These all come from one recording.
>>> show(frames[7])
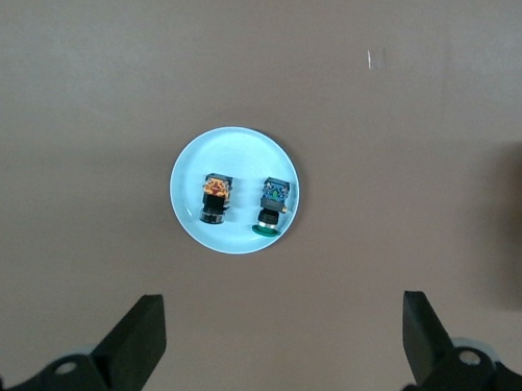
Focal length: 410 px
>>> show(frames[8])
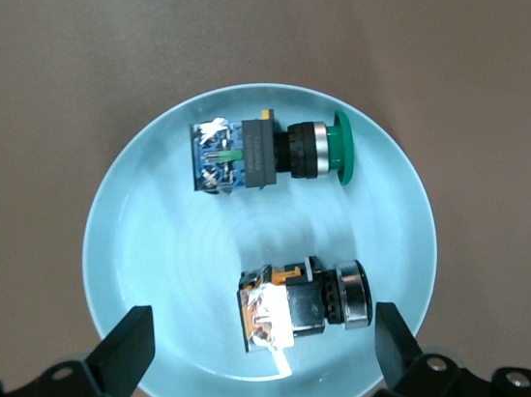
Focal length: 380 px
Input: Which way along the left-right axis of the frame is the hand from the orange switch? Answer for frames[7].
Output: Right
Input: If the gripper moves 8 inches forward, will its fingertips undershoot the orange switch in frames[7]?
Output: Yes
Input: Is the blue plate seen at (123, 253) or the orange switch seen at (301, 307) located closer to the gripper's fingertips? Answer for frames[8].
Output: The orange switch
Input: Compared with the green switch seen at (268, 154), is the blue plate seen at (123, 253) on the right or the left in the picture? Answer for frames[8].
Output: Left
